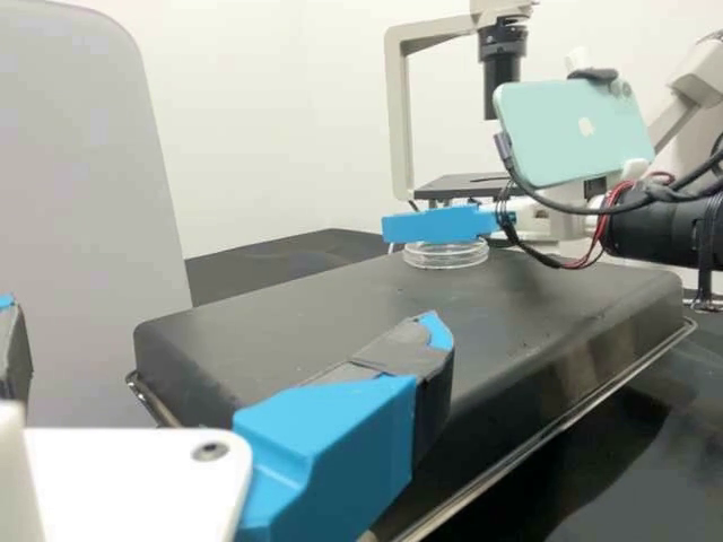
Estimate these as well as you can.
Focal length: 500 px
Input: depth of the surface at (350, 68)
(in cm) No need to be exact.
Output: Around 124cm.
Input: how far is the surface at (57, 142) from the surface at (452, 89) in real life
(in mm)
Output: Around 854mm.
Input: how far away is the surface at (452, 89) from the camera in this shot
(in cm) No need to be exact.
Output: Around 107cm.
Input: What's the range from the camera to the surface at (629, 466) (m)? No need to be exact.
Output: Around 0.34m.
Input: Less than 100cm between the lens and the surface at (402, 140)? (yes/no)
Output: Yes.
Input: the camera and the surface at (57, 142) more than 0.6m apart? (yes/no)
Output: No.
